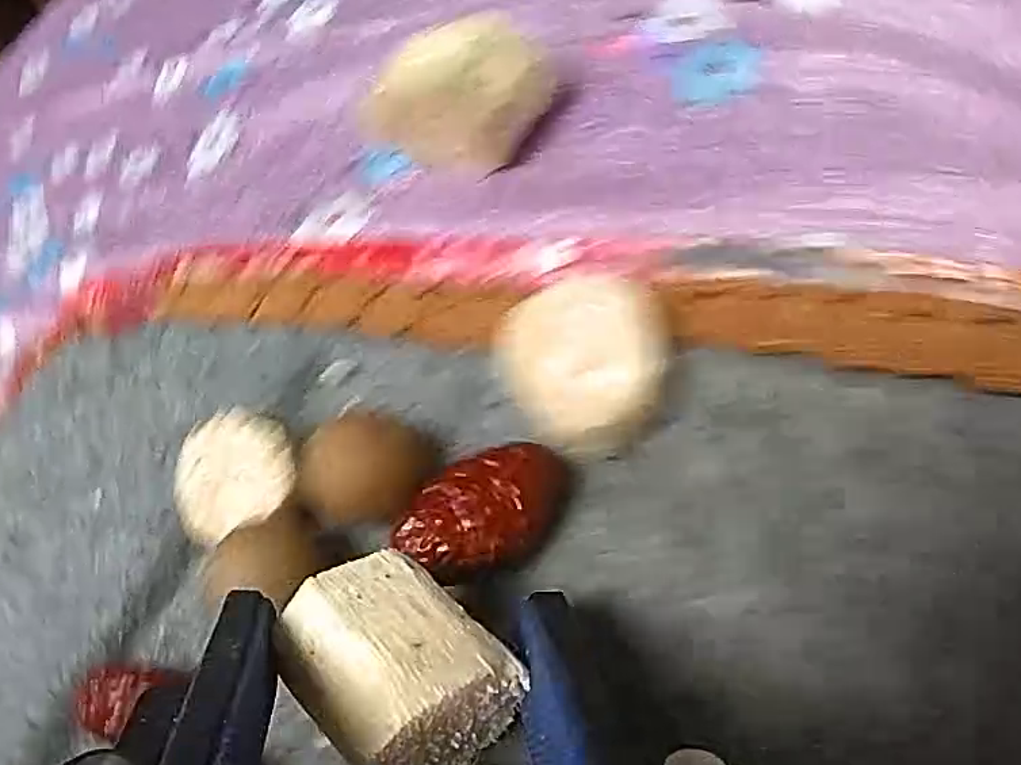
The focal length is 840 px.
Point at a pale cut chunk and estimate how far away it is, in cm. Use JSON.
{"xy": [397, 676], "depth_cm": 10.3}
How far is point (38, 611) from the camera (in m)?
0.187
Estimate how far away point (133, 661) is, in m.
0.165
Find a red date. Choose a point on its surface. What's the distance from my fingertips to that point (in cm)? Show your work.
Where the fingertips would meet: at (397, 631), depth ≈ 12.9 cm
Red date: at (485, 507), depth ≈ 13.1 cm
Forward = object depth - fingertip depth = 13.1 - 12.9 = 0.2 cm
Right of the fingertips ≈ 1.4 cm
Down from the fingertips ≈ -2.0 cm
Total distance = sqrt(forward^2 + right^2 + down^2) = sqrt(0.2^2 + 1.4^2 + (-2.0)^2) = 2.4 cm
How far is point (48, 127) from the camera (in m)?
0.375
